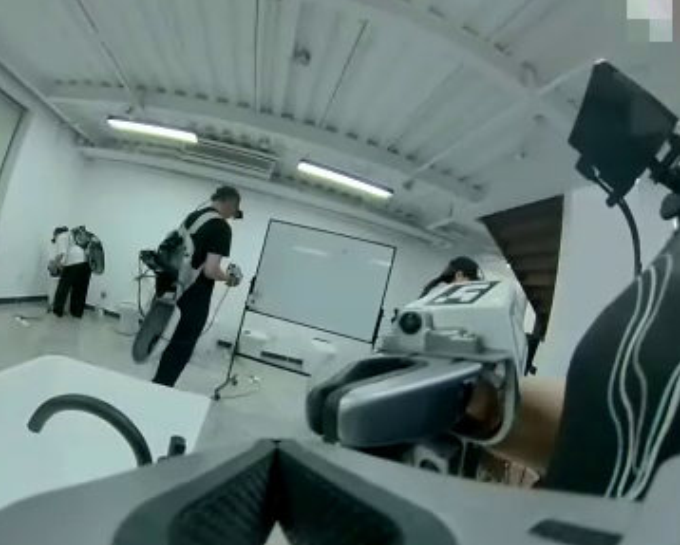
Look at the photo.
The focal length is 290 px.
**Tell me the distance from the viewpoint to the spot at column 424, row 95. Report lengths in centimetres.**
207.8 centimetres

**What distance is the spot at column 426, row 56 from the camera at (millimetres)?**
1692 millimetres

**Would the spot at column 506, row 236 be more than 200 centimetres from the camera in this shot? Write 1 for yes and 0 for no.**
1

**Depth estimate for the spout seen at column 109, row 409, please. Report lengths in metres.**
0.257 metres

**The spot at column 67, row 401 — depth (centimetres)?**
23.5 centimetres

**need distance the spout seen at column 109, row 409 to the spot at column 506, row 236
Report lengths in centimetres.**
413.1 centimetres

